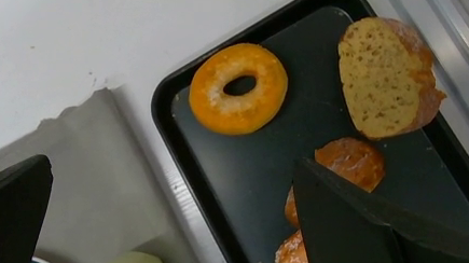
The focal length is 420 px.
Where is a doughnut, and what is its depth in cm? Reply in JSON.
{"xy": [225, 114], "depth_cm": 41.3}
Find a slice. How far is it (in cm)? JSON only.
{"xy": [394, 98], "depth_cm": 37.5}
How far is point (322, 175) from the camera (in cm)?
11.9
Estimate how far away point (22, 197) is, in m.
0.128
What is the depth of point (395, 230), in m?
0.080
